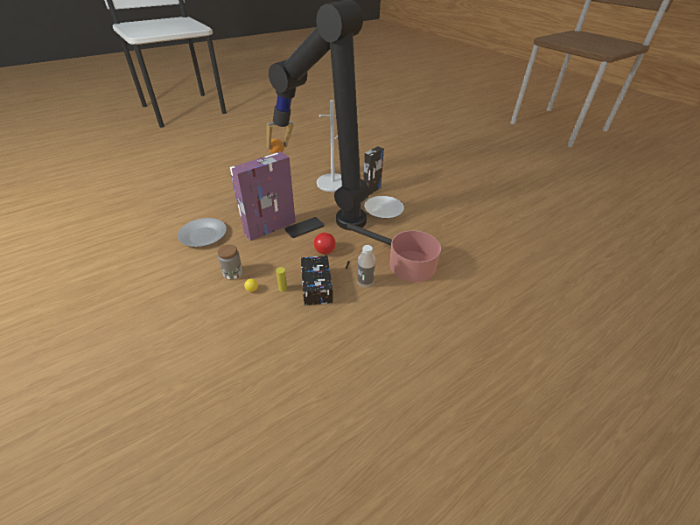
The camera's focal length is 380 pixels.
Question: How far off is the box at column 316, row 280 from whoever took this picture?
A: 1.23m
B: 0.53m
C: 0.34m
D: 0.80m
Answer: A: 1.23m

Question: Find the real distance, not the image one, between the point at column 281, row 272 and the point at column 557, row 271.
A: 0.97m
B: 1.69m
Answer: A: 0.97m

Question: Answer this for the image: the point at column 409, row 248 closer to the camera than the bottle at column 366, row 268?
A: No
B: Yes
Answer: A: No

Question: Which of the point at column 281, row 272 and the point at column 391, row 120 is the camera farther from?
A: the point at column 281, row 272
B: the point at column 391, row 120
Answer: B: the point at column 391, row 120

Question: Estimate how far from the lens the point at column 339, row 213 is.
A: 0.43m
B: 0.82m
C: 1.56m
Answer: C: 1.56m

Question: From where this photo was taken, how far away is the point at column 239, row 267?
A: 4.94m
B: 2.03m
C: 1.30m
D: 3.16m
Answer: C: 1.30m

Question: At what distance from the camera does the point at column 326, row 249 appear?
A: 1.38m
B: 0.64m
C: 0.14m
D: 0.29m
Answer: A: 1.38m

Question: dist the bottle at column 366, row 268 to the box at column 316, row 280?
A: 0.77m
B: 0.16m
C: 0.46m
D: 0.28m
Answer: B: 0.16m

